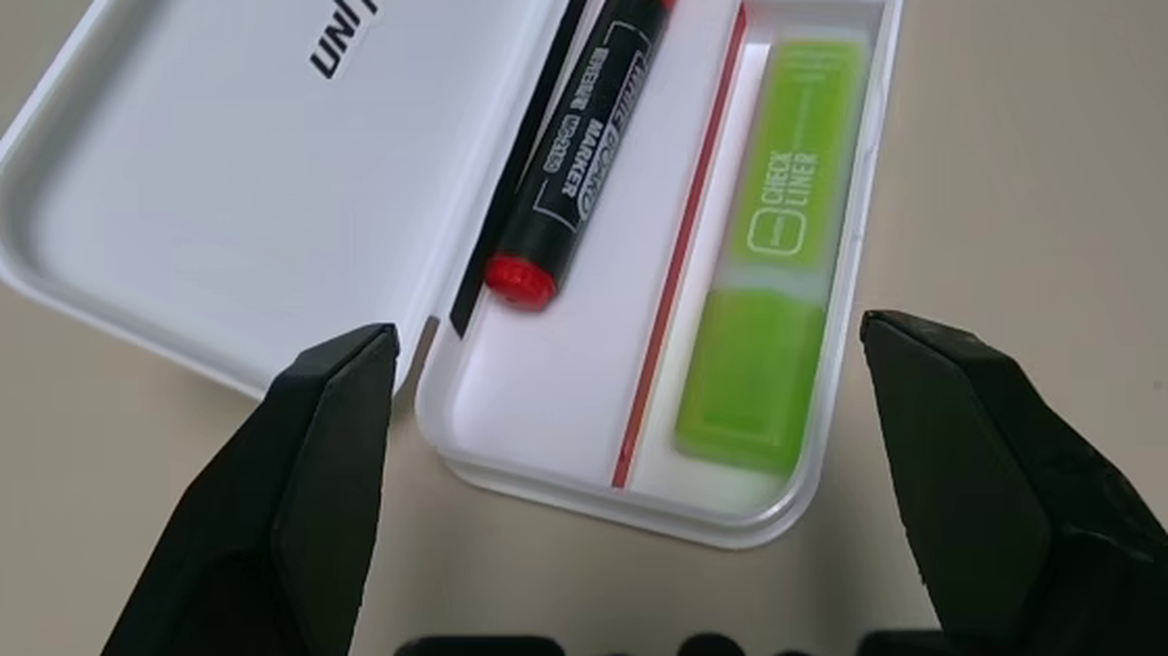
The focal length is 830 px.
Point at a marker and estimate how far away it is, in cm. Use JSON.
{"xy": [581, 136], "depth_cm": 20.3}
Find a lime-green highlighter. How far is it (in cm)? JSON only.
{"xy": [748, 390], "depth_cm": 16.7}
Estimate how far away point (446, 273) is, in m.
0.193
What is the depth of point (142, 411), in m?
0.208
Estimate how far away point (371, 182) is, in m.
0.189
